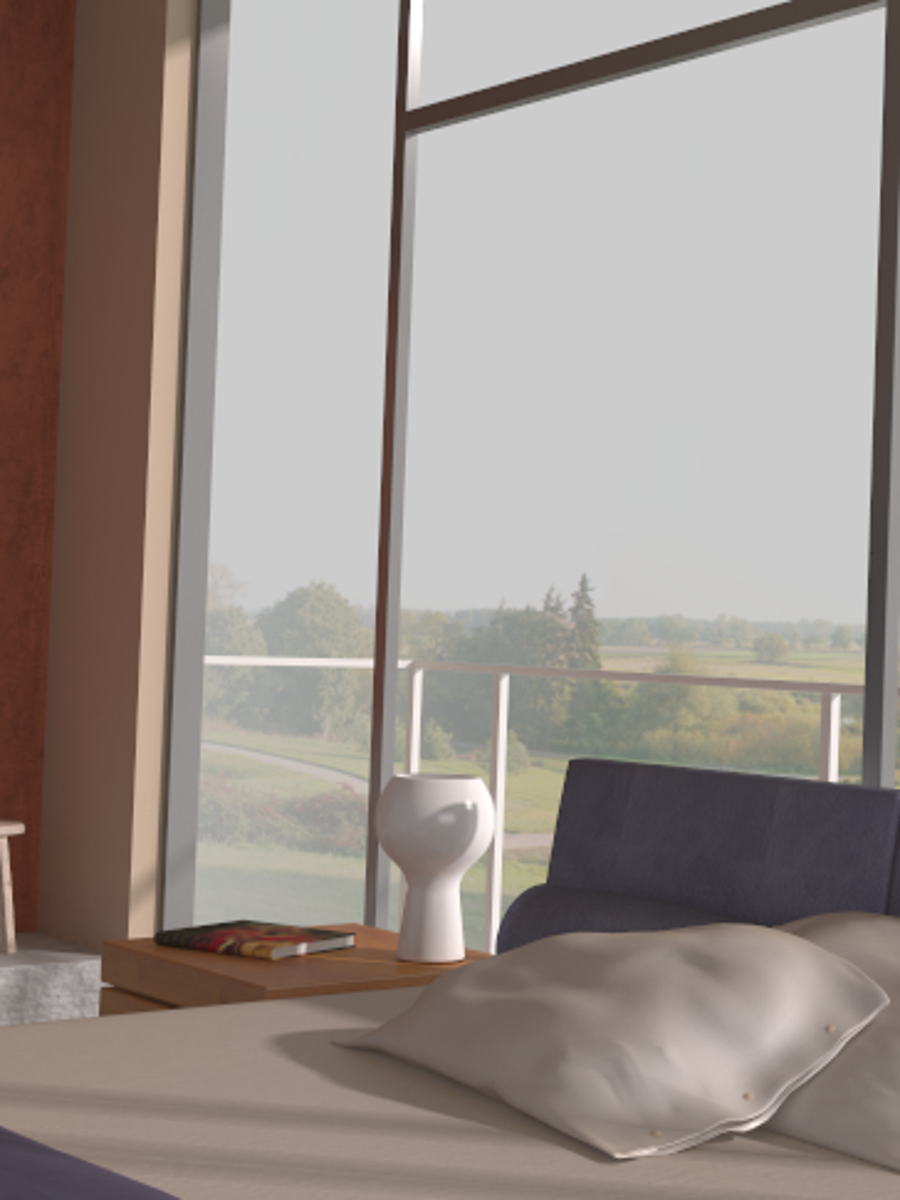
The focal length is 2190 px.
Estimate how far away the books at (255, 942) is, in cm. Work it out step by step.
Opposite edges: (161, 930), (349, 948)
Physical size ≈ 35.9 cm
Size in the image = sqrt((349 - 161)^2 + (948 - 930)^2) = 189 px
Distance from the camera = focal length * physical size / size in the image = 2190 * 35.9 / 189 = 416.0 cm
